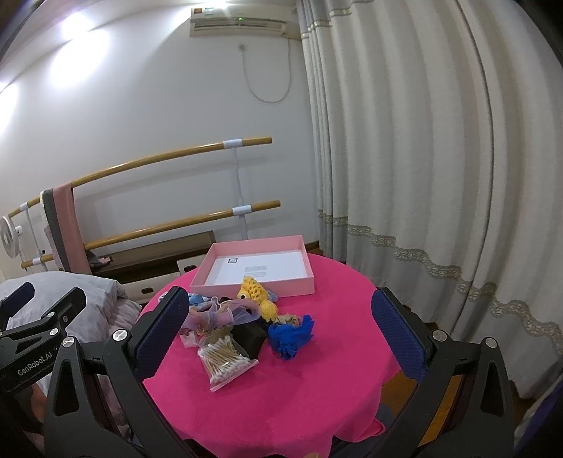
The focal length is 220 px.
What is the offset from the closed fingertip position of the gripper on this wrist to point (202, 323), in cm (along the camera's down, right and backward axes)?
(12.3, -12.7, -18.5)

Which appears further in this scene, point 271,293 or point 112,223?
point 112,223

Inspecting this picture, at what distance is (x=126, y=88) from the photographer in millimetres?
1128

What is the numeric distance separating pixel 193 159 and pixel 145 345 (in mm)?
1683

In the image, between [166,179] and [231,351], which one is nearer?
[231,351]

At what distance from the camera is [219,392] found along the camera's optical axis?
259mm

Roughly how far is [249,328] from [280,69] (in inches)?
77.40

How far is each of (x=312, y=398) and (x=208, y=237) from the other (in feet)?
4.982

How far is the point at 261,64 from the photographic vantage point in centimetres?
147.9

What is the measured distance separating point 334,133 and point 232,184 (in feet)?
2.916

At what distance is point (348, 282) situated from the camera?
0.516 metres

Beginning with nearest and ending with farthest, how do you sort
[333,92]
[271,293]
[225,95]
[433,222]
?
[271,293] → [433,222] → [333,92] → [225,95]

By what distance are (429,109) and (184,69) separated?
1714 millimetres

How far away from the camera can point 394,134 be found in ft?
3.381

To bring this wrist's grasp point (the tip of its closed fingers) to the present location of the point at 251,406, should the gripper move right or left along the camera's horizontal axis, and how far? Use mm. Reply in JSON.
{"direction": "left", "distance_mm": 43}

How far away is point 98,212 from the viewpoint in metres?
1.329

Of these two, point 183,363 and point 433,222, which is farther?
point 433,222

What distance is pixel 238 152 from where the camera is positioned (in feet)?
5.454

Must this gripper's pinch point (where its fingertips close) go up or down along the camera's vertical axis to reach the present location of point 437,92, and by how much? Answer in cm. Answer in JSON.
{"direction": "up", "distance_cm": 66.1}

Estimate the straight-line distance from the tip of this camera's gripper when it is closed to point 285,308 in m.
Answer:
0.353

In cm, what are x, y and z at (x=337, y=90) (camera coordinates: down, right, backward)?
(-97.6, 42.0, -130.2)

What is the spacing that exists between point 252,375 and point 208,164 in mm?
1567

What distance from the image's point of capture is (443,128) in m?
0.724

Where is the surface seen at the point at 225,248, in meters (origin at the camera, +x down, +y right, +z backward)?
(0.074, -0.177, -0.693)

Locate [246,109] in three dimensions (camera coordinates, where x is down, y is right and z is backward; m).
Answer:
(-0.942, -0.270, -1.572)

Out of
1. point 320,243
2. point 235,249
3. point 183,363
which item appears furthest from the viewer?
point 320,243

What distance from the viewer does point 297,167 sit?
189.7 centimetres
